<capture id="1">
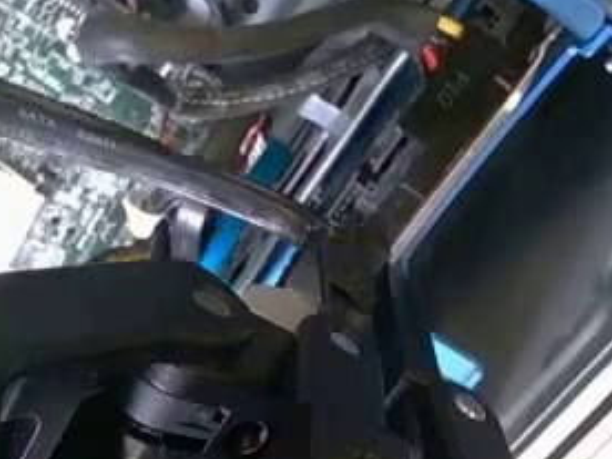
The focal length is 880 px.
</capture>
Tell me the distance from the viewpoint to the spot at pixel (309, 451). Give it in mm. 88
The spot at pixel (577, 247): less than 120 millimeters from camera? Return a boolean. false
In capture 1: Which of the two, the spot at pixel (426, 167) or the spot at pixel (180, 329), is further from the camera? spot at pixel (426, 167)
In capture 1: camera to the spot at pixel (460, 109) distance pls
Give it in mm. 166
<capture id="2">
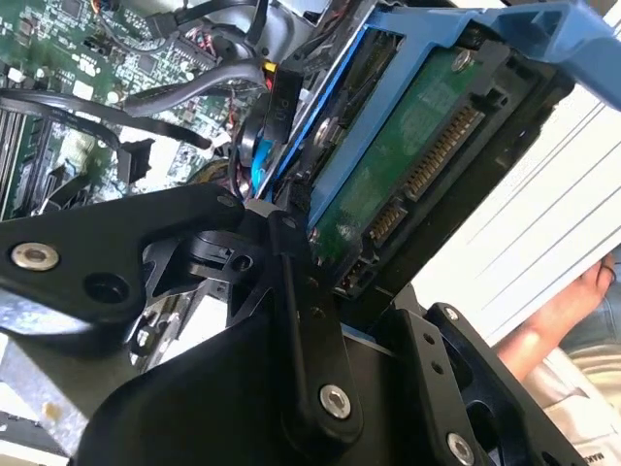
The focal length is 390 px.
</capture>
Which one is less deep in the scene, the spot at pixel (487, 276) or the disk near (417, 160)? disk near (417, 160)
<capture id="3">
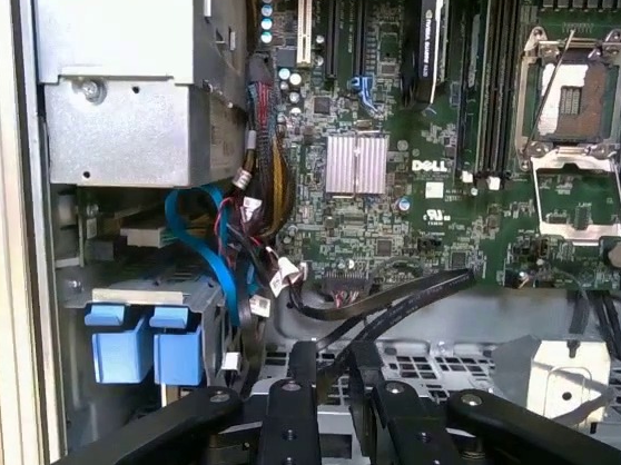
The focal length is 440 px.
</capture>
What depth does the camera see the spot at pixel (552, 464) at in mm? 85
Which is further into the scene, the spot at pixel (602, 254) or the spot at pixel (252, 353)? spot at pixel (602, 254)
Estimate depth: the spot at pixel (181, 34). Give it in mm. 176
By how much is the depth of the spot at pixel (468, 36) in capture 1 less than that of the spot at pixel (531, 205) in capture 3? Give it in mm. 174
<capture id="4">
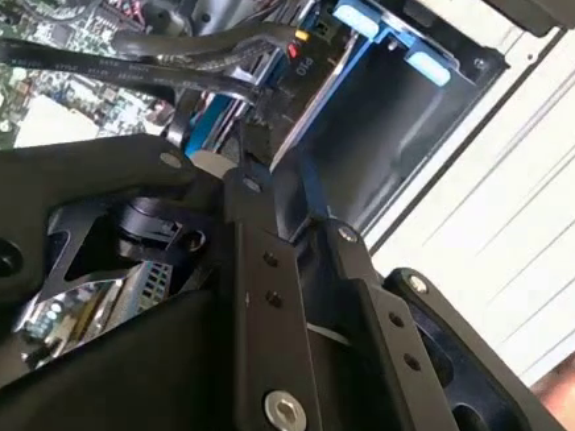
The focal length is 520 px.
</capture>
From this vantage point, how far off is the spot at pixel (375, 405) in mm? 79
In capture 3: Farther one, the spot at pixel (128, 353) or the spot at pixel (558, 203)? spot at pixel (558, 203)
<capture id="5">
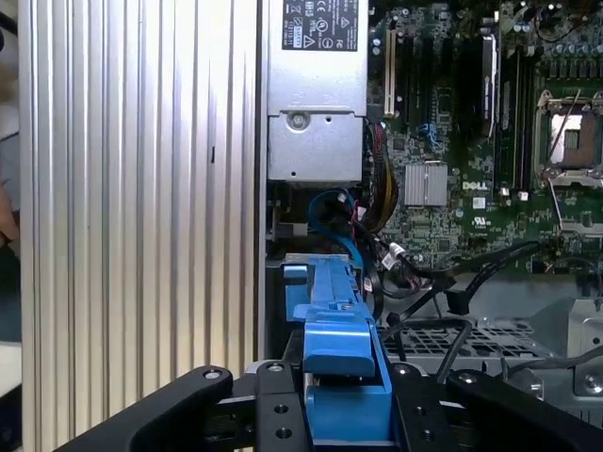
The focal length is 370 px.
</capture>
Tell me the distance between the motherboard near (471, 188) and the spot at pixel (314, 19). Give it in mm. 244
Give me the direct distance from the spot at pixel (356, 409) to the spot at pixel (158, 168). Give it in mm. 376
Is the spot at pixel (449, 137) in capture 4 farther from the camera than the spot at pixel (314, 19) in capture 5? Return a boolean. false
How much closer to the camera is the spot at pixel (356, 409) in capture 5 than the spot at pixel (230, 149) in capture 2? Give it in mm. 148
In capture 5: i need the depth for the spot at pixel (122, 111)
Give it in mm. 412
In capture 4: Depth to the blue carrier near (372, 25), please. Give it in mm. 176
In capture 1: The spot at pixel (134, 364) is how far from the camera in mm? 97
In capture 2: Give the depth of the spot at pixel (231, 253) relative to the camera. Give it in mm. 104
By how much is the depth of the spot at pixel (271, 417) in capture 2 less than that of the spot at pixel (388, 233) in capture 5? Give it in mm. 329
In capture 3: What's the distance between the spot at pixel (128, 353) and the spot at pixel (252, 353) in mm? 66
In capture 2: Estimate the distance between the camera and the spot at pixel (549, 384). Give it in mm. 584
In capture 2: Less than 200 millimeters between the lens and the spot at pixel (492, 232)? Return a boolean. false
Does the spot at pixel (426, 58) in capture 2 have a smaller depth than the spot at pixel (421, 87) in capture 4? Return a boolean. true
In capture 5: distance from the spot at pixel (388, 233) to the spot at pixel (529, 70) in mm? 218
